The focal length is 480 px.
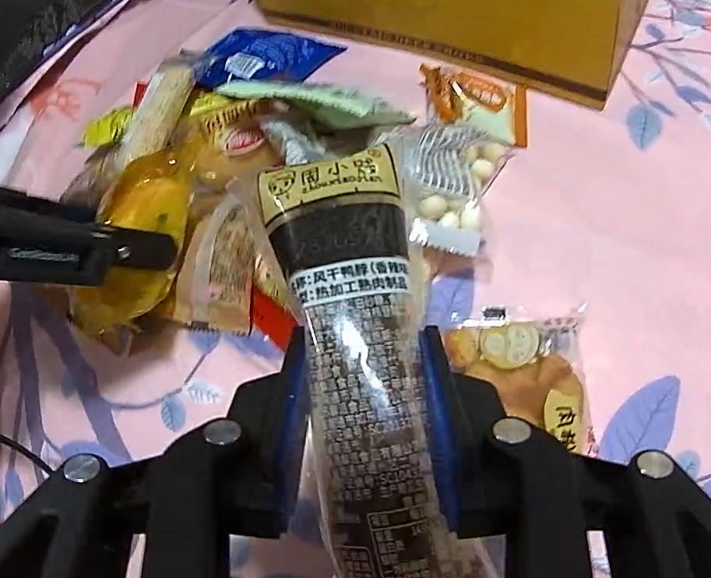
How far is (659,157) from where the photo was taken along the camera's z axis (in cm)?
24.8

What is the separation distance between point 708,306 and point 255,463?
0.232m

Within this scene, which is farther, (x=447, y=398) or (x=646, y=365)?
(x=646, y=365)

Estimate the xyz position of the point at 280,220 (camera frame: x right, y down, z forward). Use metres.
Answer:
(-0.022, -0.019, 0.137)

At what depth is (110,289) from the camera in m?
0.215

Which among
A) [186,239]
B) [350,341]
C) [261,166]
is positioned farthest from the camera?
[261,166]

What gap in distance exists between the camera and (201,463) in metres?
0.072

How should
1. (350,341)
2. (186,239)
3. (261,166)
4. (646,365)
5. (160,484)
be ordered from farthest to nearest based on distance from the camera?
(261,166), (186,239), (646,365), (350,341), (160,484)

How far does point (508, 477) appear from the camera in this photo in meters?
0.072

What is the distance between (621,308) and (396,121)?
15.6cm

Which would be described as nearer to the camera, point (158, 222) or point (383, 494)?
point (383, 494)

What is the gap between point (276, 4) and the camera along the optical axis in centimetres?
38.2

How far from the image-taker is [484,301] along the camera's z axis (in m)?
0.233

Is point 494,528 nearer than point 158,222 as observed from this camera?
Yes

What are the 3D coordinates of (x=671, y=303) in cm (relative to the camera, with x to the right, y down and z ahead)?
(16.0, 1.3, 20.6)

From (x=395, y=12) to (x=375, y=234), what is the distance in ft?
0.853

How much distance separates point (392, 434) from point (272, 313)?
0.148 meters

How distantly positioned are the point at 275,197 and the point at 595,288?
16.9cm

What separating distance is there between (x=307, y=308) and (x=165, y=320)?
171 mm

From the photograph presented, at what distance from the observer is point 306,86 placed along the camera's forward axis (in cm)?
25.7

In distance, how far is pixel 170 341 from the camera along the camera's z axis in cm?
25.6

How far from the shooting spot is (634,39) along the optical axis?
307 millimetres

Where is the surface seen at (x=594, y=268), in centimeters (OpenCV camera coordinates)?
(12.3, -0.8, 22.6)
